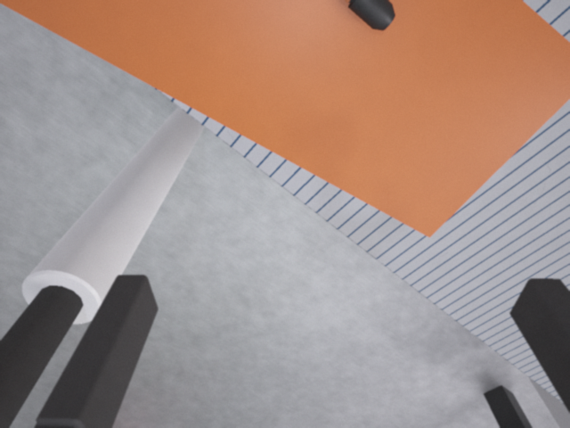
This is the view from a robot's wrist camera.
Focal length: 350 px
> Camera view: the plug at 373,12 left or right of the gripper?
Right
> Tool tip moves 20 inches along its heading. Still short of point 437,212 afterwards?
No
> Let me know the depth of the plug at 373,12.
Around 10.1 inches
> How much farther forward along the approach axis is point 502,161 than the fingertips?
Around 9.9 inches
